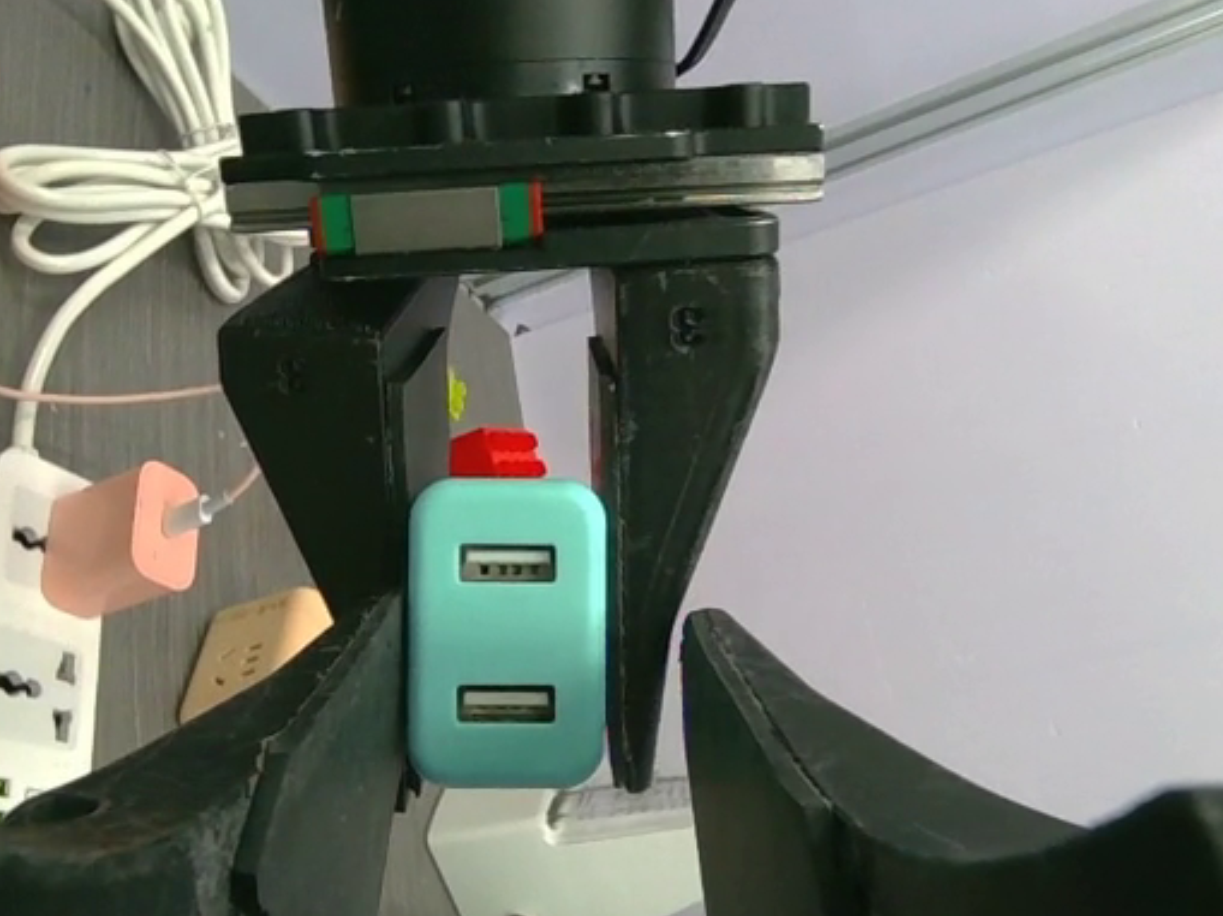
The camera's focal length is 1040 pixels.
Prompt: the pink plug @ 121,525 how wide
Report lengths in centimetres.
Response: 4.3 centimetres

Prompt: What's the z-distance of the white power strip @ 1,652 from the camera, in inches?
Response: 12.6 inches

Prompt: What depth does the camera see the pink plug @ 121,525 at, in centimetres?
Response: 33.3 centimetres

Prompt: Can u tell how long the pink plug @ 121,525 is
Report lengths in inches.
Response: 2.4 inches

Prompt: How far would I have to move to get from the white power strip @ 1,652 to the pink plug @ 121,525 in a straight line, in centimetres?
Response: 5.2 centimetres

